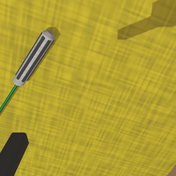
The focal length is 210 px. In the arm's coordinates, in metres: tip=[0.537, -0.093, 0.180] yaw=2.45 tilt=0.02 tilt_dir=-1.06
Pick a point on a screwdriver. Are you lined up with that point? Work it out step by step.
Screwdriver: pixel (30, 63)
Going straight down, the gripper lands at: (115, 60)
Error right in the image ≈ -0.083 m
Error up in the image ≈ 0.001 m
Image right, in the arm's axes = (cos(yaw), sin(yaw)) = (cos(2.45), sin(2.45)) = (-0.770, 0.638)
Image up, in the arm's axes = (-sin(yaw), cos(yaw)) = (-0.638, -0.770)
Move = error right × image right + error up × image up = -0.083 × (-0.770, 0.638) + 0.001 × (-0.638, -0.770) = (0.063, -0.054) m
New position = tip + move = (0.537, -0.093) + (0.063, -0.054) = (0.600, -0.147) m
Distance to move = √(0.063² + (-0.054)²) = 0.083 m
Lined up (within 0.02 m)? 0.083 ≥ 0.02, so no
